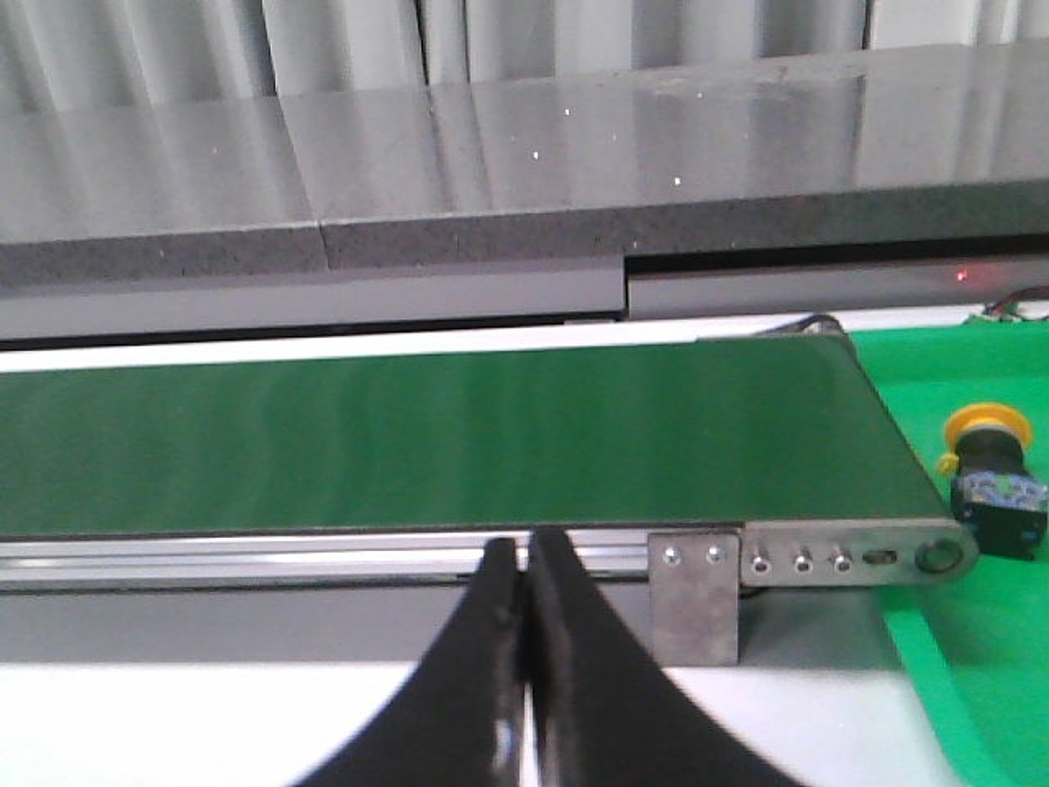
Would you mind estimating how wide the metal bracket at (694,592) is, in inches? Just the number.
1.2
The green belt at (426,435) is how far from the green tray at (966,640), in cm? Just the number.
22.8
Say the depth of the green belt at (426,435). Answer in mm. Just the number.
358
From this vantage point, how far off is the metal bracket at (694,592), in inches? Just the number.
11.6
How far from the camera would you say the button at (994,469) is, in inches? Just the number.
13.7
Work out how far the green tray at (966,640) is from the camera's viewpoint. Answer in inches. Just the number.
11.9
